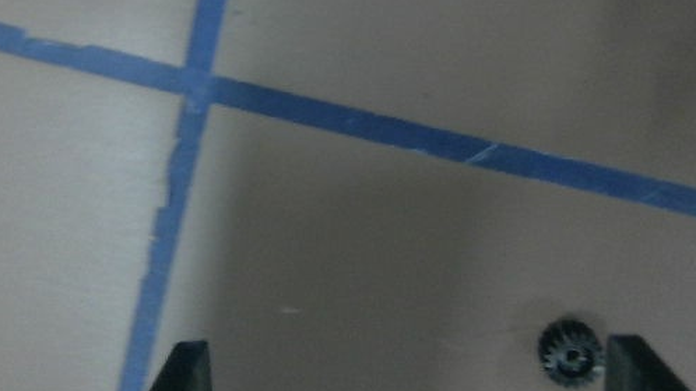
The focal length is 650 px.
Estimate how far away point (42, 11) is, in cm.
22.4
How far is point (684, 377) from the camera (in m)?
0.240
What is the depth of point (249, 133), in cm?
22.9
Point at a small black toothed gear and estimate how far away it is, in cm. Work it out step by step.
Position in the image: (570, 353)
Edge pixels: (555, 322), (585, 383)
Span in pixels = √((585 − 555)² + (383 − 322)²) = 68 px
Physical span ≈ 2.6 cm
Depth = focal length × physical span ÷ span in pixels = 650 × 2.6 ÷ 68 = 24.9 cm
